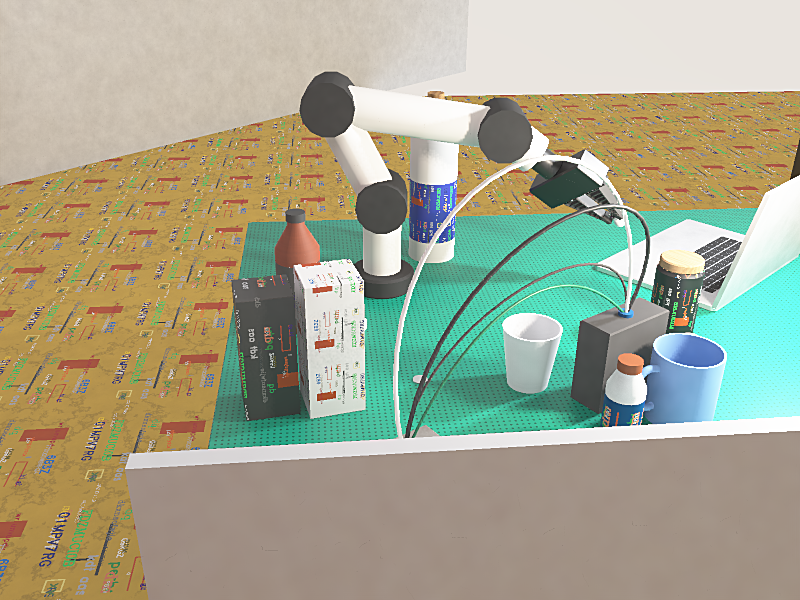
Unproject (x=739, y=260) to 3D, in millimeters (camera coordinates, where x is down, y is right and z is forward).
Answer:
(-63, 545, 1279)

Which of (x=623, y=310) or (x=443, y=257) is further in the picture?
(x=443, y=257)

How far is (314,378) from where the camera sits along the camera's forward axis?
40.48 inches

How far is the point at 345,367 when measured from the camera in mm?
1035

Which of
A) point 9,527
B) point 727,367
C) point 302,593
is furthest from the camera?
point 9,527

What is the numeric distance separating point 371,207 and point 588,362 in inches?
17.78

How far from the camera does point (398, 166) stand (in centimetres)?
408.0

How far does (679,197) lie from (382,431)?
3.04 m

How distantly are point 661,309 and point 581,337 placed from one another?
122mm

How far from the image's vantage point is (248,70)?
184.23 inches

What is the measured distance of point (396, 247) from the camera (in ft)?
4.48

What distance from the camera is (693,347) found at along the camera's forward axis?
1069 mm

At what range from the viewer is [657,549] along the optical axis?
2.391ft

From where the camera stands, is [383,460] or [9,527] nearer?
[383,460]

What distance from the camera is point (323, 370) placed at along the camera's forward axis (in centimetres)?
102.7

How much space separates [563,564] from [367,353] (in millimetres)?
546

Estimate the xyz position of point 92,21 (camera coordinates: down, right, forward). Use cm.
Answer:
(-134.9, -149.0, 385.8)
